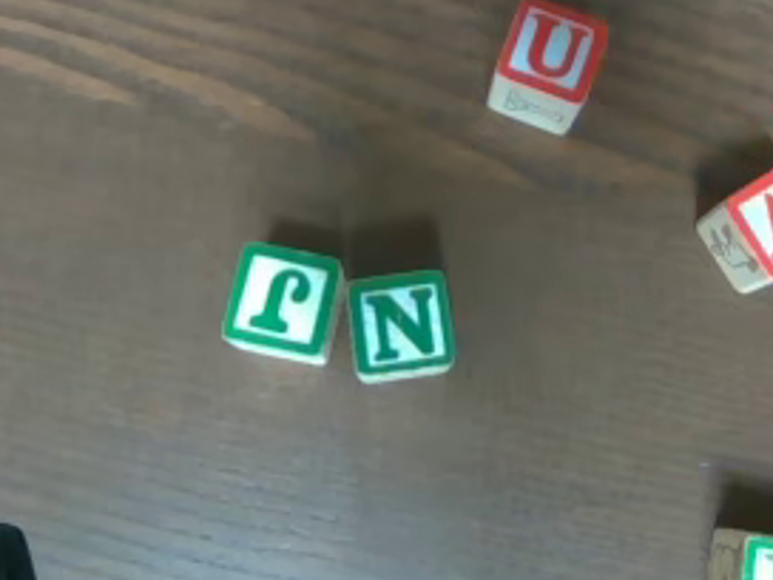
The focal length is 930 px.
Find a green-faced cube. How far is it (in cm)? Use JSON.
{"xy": [285, 285], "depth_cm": 27.3}
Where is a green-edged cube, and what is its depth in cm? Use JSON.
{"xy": [771, 575], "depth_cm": 26.9}
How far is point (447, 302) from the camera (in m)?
0.306
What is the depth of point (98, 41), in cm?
31.4
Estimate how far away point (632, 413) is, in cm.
30.5
